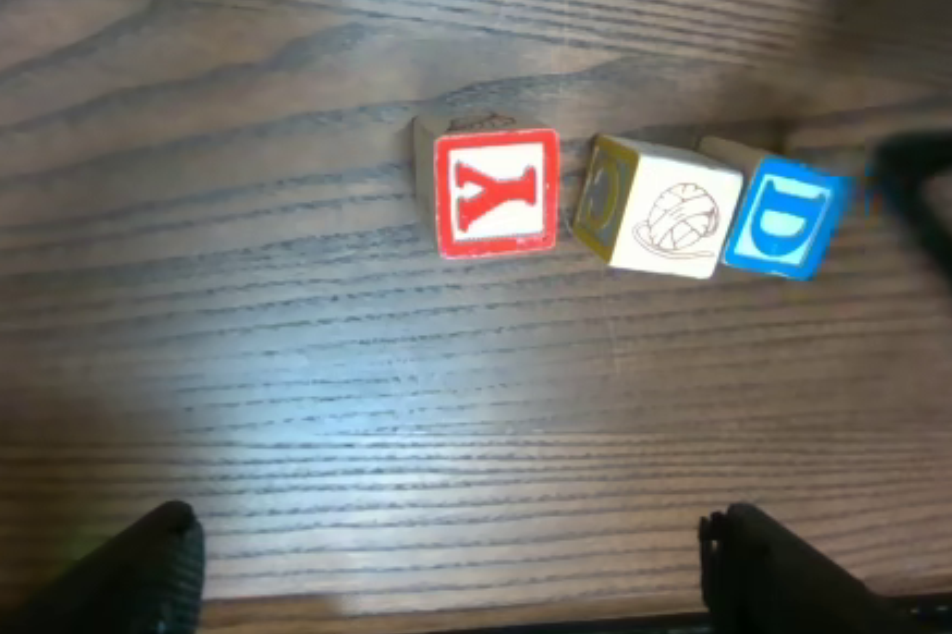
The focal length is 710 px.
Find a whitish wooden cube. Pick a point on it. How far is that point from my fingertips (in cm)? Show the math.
Where the fingertips would meet: pixel (441, 542), depth ≈ 9.5 cm
Whitish wooden cube: pixel (661, 192), depth ≈ 17.6 cm
Ahead = object depth - fingertip depth = 17.6 - 9.5 = 8.1 cm
Right of the fingertips ≈ 5.4 cm
Down from the fingertips ≈ -5.8 cm
Straight-line distance = √(ahead² + right² + down²) = √(8.1² + 5.4² + (-5.8)²) = 11.3 cm
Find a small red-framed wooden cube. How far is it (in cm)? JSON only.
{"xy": [482, 155], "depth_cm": 16.4}
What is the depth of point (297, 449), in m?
0.218
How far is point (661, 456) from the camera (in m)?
0.248
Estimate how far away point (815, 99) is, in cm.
20.7
